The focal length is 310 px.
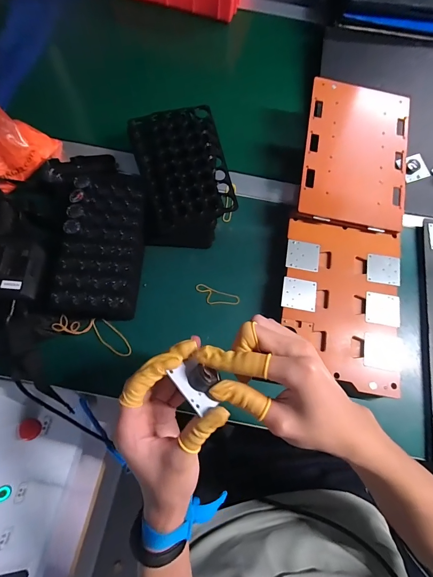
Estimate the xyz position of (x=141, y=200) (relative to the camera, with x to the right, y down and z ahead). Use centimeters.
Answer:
(-11.3, -13.2, 45.9)

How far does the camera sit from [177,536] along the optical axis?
0.275 meters

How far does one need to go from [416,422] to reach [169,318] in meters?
0.377

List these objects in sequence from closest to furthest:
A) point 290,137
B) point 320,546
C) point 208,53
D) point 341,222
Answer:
point 320,546, point 341,222, point 290,137, point 208,53

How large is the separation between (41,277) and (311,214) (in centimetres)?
39.7

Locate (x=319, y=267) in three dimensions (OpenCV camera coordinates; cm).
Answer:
(15.1, -3.1, 44.9)

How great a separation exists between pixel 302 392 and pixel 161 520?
0.556 ft

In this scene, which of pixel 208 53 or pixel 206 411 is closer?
pixel 206 411

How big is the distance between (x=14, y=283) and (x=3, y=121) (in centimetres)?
24.0

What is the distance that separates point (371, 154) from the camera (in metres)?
0.476

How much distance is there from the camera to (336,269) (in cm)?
44.9

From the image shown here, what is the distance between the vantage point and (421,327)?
1.497 feet

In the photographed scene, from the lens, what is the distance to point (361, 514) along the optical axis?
1.386 ft

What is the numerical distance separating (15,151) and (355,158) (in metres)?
0.509

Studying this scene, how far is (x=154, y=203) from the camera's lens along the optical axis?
0.445 metres

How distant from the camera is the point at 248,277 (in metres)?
0.469

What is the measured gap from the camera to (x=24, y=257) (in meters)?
0.419

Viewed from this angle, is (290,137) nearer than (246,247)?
No

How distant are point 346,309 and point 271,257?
12.8 cm

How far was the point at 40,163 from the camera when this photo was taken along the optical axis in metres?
0.480

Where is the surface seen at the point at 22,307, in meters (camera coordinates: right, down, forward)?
(-0.264, 0.027, 0.418)

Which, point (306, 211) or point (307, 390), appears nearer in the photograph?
point (307, 390)

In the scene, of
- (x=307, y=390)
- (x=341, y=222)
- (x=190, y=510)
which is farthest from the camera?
(x=341, y=222)
